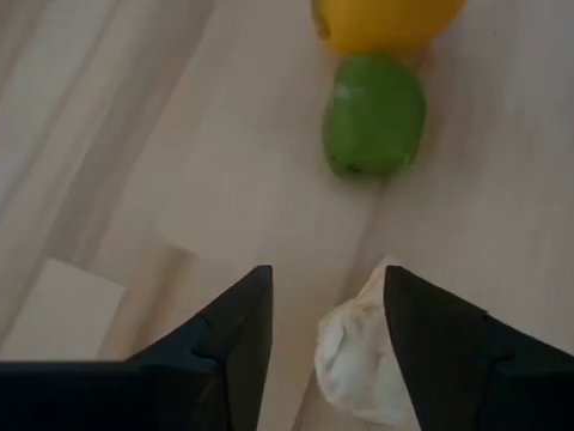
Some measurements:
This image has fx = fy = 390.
How far away from the viewer does pixel [458, 340] sit?
6.6cm
Guess how far the smooth yellow fruit at pixel [382, 20] is from the lens.
15.7cm
Need to know if pixel [402, 213] is further from the camera than the dark green fruit at pixel [376, 114].
Yes
quick check: pixel [380, 158] or pixel [310, 189] closer to cam?
Pixel [380, 158]
Estimate depth: pixel [165, 321].
17.7cm
